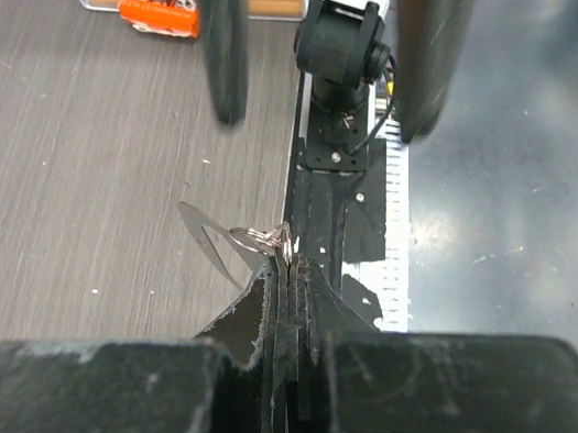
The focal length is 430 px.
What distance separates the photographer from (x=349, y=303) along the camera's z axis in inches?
17.41

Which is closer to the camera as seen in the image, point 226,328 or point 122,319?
point 226,328

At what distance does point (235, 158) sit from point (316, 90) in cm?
12.1

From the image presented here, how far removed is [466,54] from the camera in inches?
21.03

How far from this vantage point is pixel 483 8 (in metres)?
0.556

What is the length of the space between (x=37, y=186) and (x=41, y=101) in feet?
0.381

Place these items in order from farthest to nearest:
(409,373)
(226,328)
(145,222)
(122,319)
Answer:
(145,222) > (122,319) > (226,328) > (409,373)

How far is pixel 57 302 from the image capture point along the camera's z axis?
1.506 feet

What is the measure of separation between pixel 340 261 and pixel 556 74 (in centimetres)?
36.0

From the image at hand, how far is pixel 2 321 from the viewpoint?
1.494 ft

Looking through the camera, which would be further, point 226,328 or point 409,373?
point 226,328

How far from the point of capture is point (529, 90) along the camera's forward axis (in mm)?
513

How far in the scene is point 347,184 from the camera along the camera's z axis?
484 millimetres

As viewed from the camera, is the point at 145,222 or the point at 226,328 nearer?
the point at 226,328

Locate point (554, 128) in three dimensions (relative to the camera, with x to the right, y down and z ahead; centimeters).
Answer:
(31.2, -10.4, 49.5)

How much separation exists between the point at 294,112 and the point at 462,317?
0.974 feet

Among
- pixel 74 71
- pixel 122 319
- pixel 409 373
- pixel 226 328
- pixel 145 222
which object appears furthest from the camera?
pixel 74 71

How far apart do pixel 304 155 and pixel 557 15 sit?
38.7 cm

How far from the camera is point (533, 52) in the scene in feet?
1.740

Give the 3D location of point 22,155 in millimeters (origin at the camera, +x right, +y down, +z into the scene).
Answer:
(-317, -73, 517)

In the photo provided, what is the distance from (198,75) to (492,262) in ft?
1.345

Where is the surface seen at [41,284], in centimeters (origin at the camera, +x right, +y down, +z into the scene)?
(-26.5, 7.2, 46.6)

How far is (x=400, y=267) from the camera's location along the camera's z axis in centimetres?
45.3
